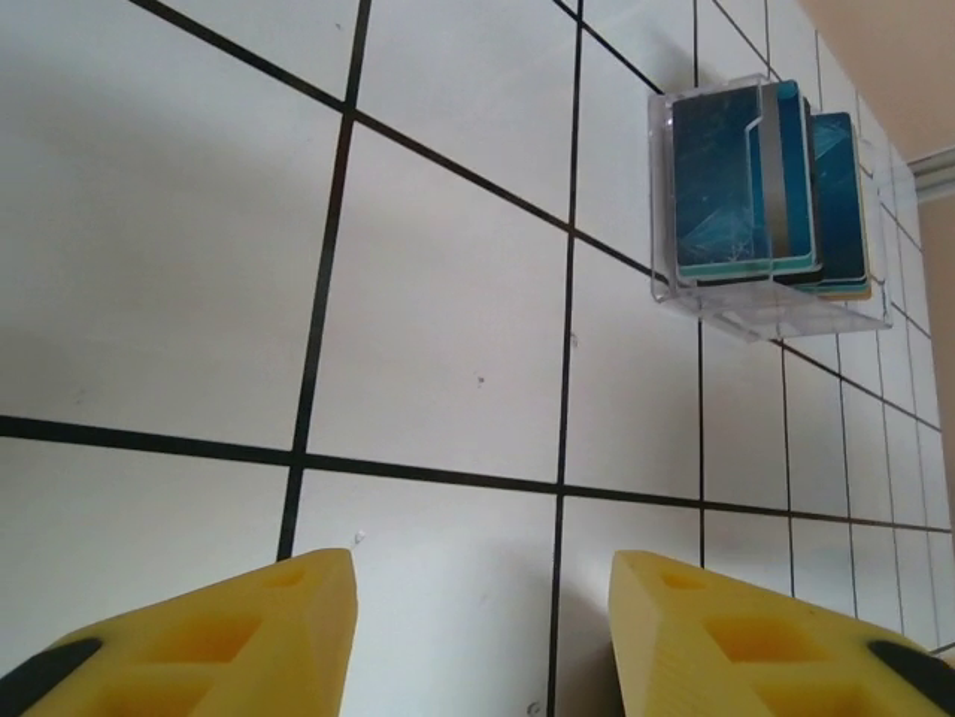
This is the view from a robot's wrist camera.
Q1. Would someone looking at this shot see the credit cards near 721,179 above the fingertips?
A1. yes

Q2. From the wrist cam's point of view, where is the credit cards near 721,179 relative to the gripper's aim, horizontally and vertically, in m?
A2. right: 0.109 / up: 0.028

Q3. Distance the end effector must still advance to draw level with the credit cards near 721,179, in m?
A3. 0.207

